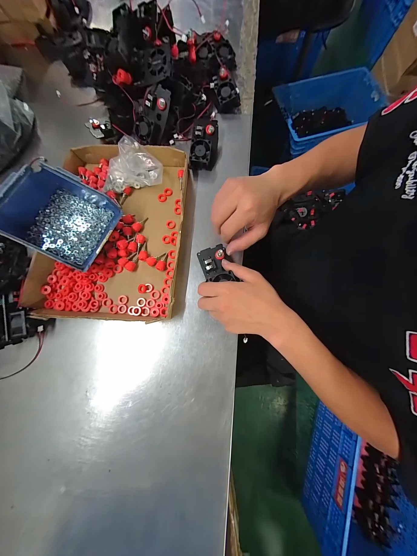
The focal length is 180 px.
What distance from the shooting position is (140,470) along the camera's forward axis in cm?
26.6

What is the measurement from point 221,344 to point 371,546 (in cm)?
133.5

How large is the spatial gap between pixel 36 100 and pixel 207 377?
91.6 centimetres

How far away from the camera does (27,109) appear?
1.305ft

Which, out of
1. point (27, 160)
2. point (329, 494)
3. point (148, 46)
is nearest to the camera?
point (148, 46)

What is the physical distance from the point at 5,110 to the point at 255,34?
60.6 cm

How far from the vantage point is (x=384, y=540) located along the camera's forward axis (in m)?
0.79

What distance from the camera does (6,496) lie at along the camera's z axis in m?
0.25

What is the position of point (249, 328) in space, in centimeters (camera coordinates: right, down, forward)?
(5.7, 7.1, 25.6)

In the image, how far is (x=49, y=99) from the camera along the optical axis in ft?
1.84

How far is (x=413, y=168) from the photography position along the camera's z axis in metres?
0.20

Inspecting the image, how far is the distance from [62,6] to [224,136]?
56.6 centimetres

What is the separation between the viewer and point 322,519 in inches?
29.43

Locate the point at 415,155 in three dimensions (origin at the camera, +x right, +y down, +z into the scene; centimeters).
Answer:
(23.0, -13.7, 20.2)

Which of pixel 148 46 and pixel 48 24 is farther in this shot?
pixel 48 24

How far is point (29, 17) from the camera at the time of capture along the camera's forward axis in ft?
1.43

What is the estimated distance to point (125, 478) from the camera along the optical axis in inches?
10.26

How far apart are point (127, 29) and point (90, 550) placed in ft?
2.60

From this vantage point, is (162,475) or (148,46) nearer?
(162,475)

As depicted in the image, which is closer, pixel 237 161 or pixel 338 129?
pixel 237 161

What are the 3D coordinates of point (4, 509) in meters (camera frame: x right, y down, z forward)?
(-0.278, 0.317, 0.249)

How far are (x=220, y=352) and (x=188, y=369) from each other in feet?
0.19

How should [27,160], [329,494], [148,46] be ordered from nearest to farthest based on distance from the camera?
1. [148,46]
2. [27,160]
3. [329,494]
